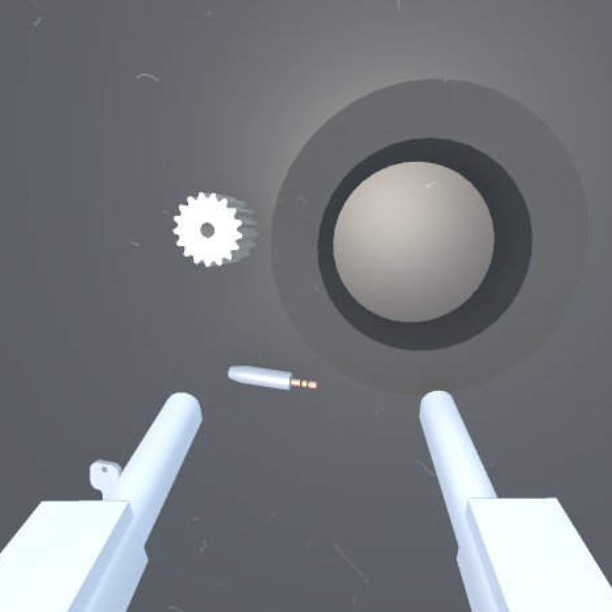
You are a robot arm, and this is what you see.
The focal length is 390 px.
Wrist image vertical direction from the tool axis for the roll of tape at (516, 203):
up
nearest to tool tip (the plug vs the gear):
the plug
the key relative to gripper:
5.1 inches left, then 3.6 inches down, then 2.0 inches forward
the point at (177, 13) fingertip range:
7.4 inches
